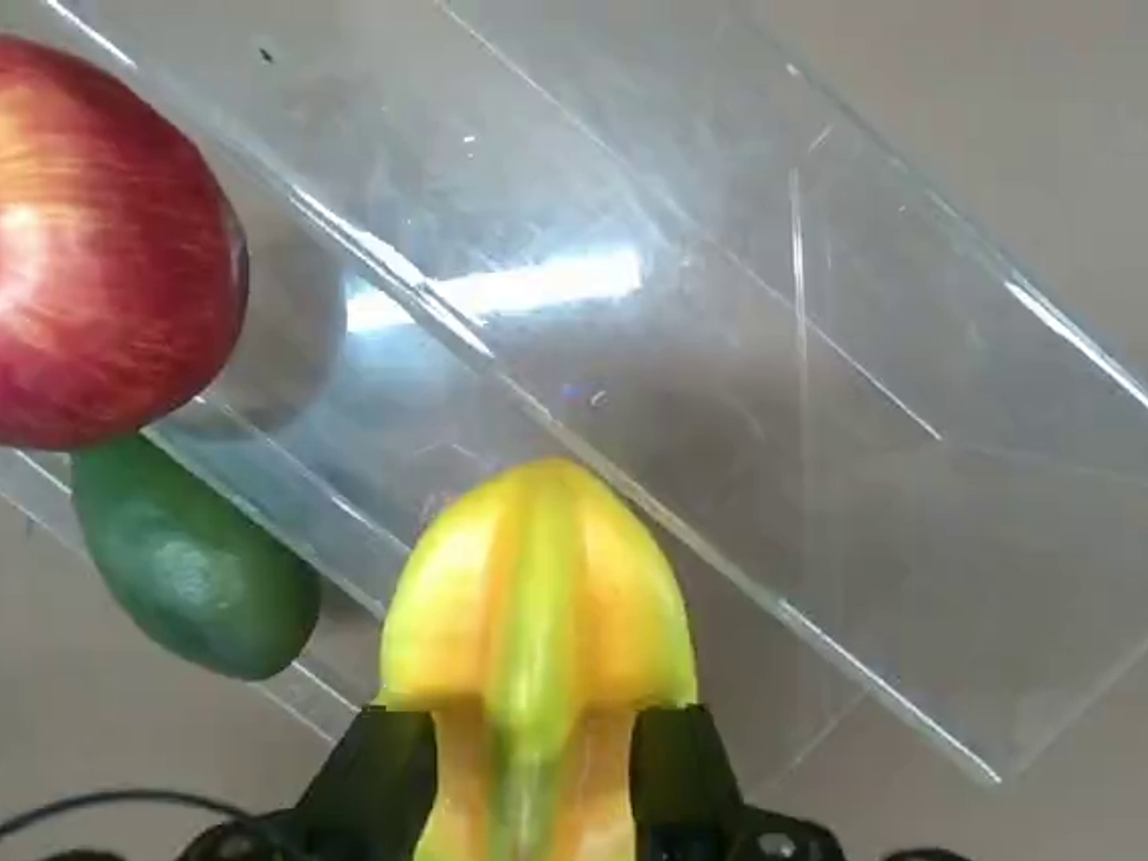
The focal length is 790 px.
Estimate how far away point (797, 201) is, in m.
0.279
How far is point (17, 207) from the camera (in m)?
0.131
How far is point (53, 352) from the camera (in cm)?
13.8
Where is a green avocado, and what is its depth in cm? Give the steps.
Pixel: (193, 566)
Edge pixels: (73, 475), (297, 655)
Apparent size = sqrt((297 - 73)^2 + (655 - 475)^2) = 287 px
Actual size: about 8.6 cm
Distance from the camera = focal length * actual size / apparent size = 790 * 8.6 / 287 = 23.7 cm
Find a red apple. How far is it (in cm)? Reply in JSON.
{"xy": [77, 243], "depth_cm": 13.5}
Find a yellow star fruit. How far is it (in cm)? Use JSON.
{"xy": [536, 629], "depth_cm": 14.8}
